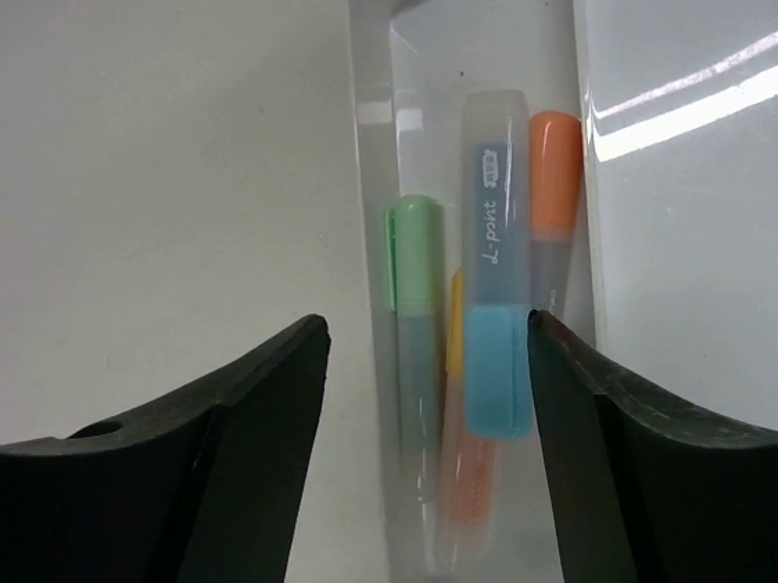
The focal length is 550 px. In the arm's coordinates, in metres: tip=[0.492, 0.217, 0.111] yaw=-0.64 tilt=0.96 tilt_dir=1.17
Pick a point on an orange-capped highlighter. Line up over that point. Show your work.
Orange-capped highlighter: pixel (556, 132)
Where the gripper would land: (469, 315)
Gap right in the image ≈ 0.029 m
Gap up in the image ≈ 0.063 m
Image right, in the arm's axes = (cos(yaw), sin(yaw)) = (cos(-0.64), sin(-0.64)) = (0.802, -0.597)
Image up, in the arm's axes = (-sin(yaw), cos(yaw)) = (0.597, 0.802)
Move = gap right × image right + gap up × image up = 0.029 × (0.802, -0.597) + 0.063 × (0.597, 0.802) = (0.061, 0.033) m
Goal = tip + move = (0.492, 0.217) + (0.061, 0.033) = (0.553, 0.250) m
Distance to move = √(0.061² + 0.033²) = 0.069 m
Lined up already (within 0.02 m)? 0.069 ≥ 0.02, so no
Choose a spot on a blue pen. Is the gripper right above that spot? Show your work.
Blue pen: pixel (494, 117)
Where the gripper would land: (469, 315)
Gap right in the image ≈ 0.004 m
Gap up in the image ≈ 0.074 m
Image right, in the arm's axes = (cos(yaw), sin(yaw)) = (cos(-0.64), sin(-0.64)) = (0.802, -0.597)
Image up, in the arm's axes = (-sin(yaw), cos(yaw)) = (0.597, 0.802)
Move = gap right × image right + gap up × image up = 0.004 × (0.802, -0.597) + 0.074 × (0.597, 0.802) = (0.047, 0.057) m
Goal = tip + move = (0.492, 0.217) + (0.047, 0.057) = (0.539, 0.274) m
Distance to move = √(0.047² + 0.057²) = 0.074 m
Lined up (within 0.02 m)? 0.074 ≥ 0.02, so no
